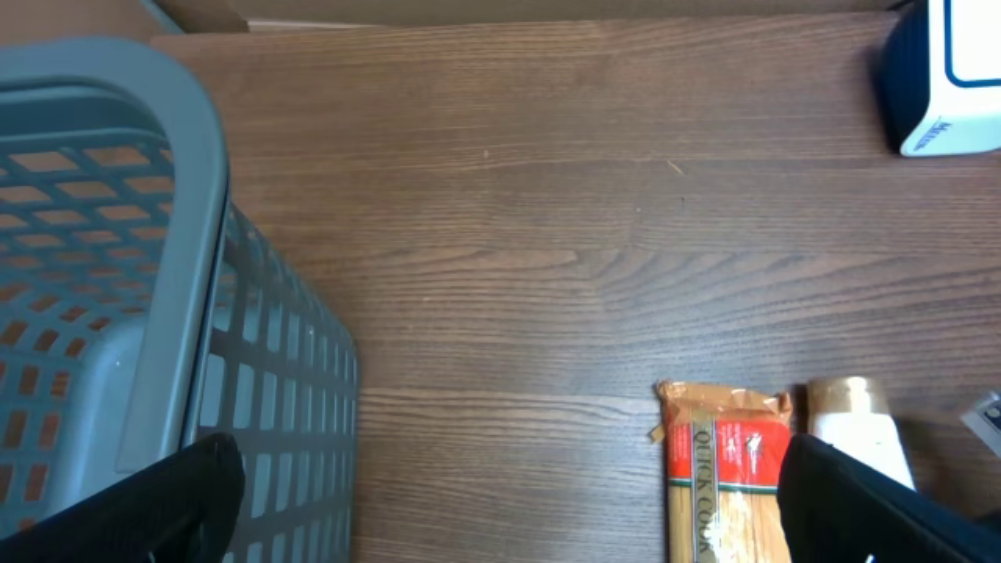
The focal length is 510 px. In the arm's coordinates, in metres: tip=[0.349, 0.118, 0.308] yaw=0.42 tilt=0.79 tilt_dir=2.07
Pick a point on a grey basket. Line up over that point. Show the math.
Grey basket: at (175, 343)
Where the gripper would land: (534, 460)
Offset right in the image ≈ -0.099 m
Offset up in the image ≈ 0.032 m
Image right, in the arm's axes = (cos(yaw), sin(yaw)) = (cos(0.42), sin(0.42)) = (0.913, 0.408)
Image up, in the arm's axes = (-sin(yaw), cos(yaw)) = (-0.408, 0.913)
Move = offset right * image right + offset up * image up = -0.099 * (0.913, 0.408) + 0.032 * (-0.408, 0.913) = (-0.103, -0.011) m
New position = tip + move = (0.349, 0.118) + (-0.103, -0.011) = (0.246, 0.107) m
Distance to move = sqrt((-0.103)^2 + (-0.011)^2) = 0.104 m
Lined up to begin with (within 0.02 m)? 0.104 >= 0.02, so no
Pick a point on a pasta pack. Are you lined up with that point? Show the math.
Pasta pack: at (728, 435)
Where the gripper would land: (534, 460)
Offset right in the image ≈ 0.136 m
Offset up in the image ≈ 0.018 m
Image right, in the arm's axes = (cos(yaw), sin(yaw)) = (cos(0.42), sin(0.42)) = (0.913, 0.408)
Image up, in the arm's axes = (-sin(yaw), cos(yaw)) = (-0.408, 0.913)
Move = offset right * image right + offset up * image up = 0.136 * (0.913, 0.408) + 0.018 * (-0.408, 0.913) = (0.117, 0.072) m
New position = tip + move = (0.349, 0.118) + (0.117, 0.072) = (0.466, 0.190) m
Distance to move = sqrt(0.117^2 + 0.072^2) = 0.137 m
Lined up (within 0.02 m)? 0.137 >= 0.02, so no
